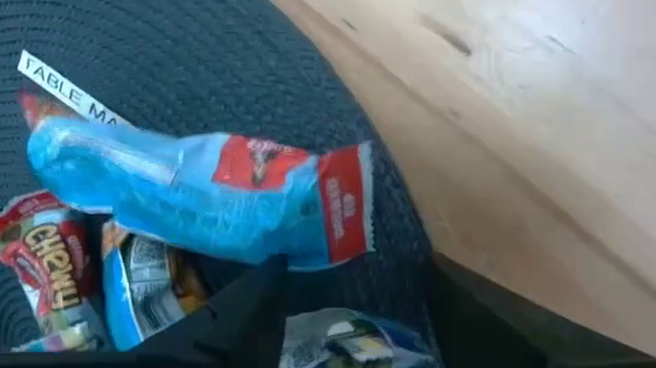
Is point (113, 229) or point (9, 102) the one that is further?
point (9, 102)

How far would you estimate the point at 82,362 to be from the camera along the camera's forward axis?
0.110 ft

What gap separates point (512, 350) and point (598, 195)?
0.055m

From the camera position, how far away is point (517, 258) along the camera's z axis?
4.19 inches

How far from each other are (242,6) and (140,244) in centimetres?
8.1

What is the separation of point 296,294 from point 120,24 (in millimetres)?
116

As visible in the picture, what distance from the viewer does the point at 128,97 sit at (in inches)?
5.83

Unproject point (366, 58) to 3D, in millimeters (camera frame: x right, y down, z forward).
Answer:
(11, -36, 117)

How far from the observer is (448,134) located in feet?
0.363

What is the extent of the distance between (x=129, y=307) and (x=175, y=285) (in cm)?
1.4

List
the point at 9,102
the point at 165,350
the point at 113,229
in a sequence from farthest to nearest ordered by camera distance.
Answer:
the point at 9,102, the point at 113,229, the point at 165,350

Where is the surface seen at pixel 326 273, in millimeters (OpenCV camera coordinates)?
(0, 27, 119)

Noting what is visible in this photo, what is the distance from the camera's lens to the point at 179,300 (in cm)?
12.1

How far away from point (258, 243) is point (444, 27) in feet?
0.249

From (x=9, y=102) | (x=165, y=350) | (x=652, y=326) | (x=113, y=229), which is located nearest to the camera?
(x=165, y=350)

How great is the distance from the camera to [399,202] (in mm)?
115

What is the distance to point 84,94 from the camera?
0.156 metres

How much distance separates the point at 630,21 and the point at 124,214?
0.462 feet

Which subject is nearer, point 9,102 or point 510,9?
point 510,9

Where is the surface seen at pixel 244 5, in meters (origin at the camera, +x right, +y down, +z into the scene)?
(-0.026, -0.056, 0.128)

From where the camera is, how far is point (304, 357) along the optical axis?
0.108m

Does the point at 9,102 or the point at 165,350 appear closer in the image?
the point at 165,350

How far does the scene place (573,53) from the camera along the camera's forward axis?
98 millimetres
